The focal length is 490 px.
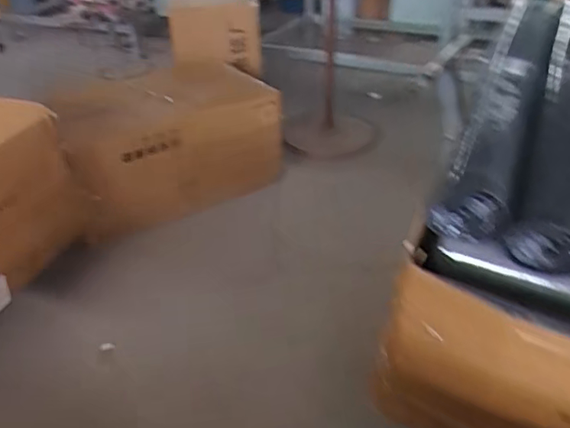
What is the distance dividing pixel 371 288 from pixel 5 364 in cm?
136.5

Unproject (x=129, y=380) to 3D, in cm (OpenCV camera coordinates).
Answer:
(-48.4, 52.0, 150.1)

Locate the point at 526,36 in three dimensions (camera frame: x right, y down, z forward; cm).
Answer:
(52.2, -38.5, 109.6)

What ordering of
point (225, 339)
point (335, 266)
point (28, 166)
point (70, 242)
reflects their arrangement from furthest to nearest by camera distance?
1. point (335, 266)
2. point (225, 339)
3. point (70, 242)
4. point (28, 166)

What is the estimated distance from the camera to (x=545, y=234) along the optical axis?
749 mm

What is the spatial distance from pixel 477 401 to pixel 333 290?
123.9cm

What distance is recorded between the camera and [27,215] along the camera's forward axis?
1329mm

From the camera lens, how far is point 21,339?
1496 mm

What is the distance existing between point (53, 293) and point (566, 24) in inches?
61.08

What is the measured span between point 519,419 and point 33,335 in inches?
52.95

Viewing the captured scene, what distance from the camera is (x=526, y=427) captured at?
2.604 feet

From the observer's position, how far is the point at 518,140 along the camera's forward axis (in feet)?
2.841

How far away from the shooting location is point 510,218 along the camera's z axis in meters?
0.754

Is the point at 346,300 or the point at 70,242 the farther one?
the point at 346,300

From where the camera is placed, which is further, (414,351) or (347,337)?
(347,337)

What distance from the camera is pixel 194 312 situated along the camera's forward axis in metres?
1.606

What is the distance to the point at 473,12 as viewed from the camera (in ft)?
8.569

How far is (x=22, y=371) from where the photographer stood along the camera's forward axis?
147.1 centimetres

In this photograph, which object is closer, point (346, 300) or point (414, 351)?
point (414, 351)

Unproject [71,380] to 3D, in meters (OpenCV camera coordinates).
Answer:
(-0.656, 0.513, 1.473)

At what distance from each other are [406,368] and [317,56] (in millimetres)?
1808

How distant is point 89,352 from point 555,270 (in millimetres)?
1333

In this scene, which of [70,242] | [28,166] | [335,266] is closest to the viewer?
[28,166]
